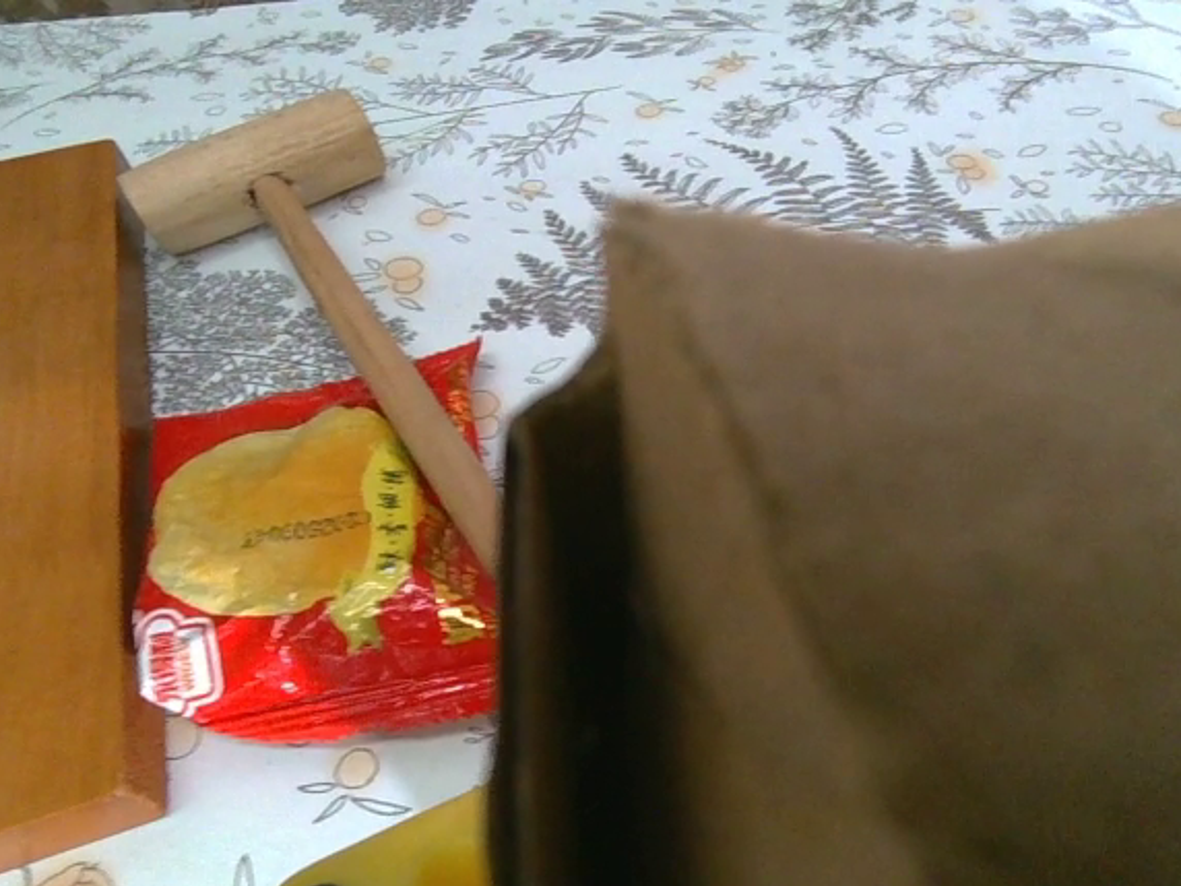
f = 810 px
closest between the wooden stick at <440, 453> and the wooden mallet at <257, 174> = wooden stick
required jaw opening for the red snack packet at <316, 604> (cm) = 6.4
